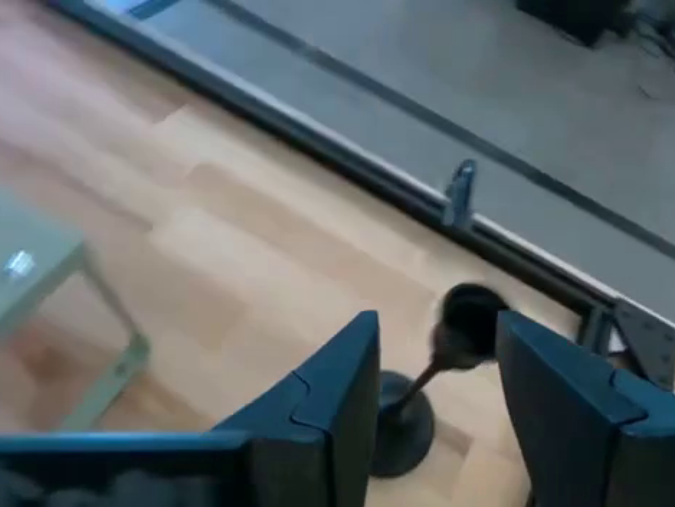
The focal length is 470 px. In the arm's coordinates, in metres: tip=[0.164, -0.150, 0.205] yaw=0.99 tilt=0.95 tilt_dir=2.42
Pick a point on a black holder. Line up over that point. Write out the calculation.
Black holder: pixel (467, 311)
Spot straight below the gripper: (354, 478)
Gap right in the image ≈ 0.025 m
Gap up in the image ≈ 0.038 m
Image right, in the arm's axes = (cos(yaw), sin(yaw)) = (cos(0.99), sin(0.99)) = (0.549, 0.836)
Image up, in the arm's axes = (-sin(yaw), cos(yaw)) = (-0.836, 0.549)
Move = gap right × image right + gap up × image up = 0.025 × (0.549, 0.836) + 0.038 × (-0.836, 0.549) = (-0.018, 0.042) m
New position = tip + move = (0.164, -0.150) + (-0.018, 0.042) = (0.146, -0.108) m
Length of the move = √((-0.018)² + 0.042²) = 0.046 m
Already lined up (within 0.02 m)? 0.046 ≥ 0.02, so no
